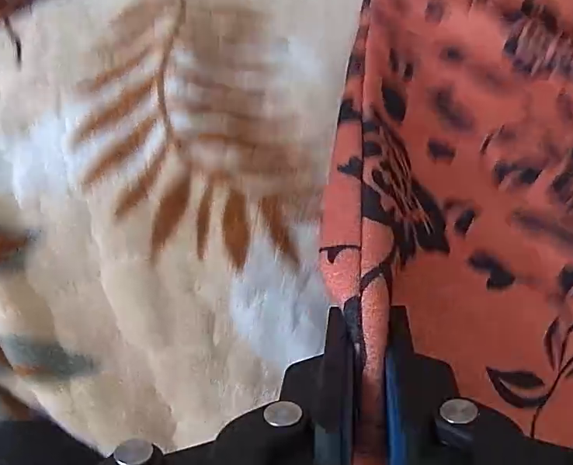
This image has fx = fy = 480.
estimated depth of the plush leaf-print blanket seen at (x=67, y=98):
19.1 cm
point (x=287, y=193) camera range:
18.9 cm
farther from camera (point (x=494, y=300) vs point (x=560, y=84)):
Point (x=560, y=84)
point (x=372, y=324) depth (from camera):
11.2 cm
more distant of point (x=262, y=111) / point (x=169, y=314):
Point (x=262, y=111)
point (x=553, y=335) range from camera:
17.2 cm
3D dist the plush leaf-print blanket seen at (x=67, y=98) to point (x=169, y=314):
10.7 cm
